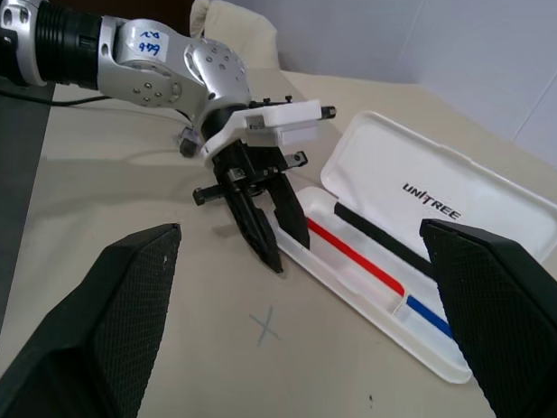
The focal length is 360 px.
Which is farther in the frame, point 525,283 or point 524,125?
point 524,125

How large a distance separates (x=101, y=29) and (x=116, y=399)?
0.268 metres

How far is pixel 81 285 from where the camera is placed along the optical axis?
0.066m

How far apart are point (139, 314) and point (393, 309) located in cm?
24.6

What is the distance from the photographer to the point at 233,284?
0.267 meters

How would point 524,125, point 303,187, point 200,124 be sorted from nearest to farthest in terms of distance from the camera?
point 200,124, point 303,187, point 524,125

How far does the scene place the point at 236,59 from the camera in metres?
0.306

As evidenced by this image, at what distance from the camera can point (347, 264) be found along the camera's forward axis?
31.1cm

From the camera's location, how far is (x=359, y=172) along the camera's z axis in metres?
0.346

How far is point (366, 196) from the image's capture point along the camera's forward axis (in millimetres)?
345

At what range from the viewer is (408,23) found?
0.899m

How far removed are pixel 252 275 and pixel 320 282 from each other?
56mm

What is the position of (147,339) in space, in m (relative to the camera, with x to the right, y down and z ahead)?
(-0.028, 0.028, 0.076)

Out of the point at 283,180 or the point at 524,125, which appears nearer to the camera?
the point at 283,180

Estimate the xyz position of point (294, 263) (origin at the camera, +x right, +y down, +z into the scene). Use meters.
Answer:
(0.013, 0.045, 0.299)

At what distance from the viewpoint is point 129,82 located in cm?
26.8

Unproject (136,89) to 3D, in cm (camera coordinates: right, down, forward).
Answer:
(-11.2, -9.4, 27.8)

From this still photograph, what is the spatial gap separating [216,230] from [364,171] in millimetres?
152

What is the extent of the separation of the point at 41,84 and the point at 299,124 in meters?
0.197

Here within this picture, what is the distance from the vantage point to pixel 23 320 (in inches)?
8.27

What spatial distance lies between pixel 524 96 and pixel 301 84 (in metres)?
0.433

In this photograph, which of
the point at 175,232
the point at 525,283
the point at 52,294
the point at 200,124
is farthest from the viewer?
the point at 200,124

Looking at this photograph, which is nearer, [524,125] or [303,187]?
[303,187]
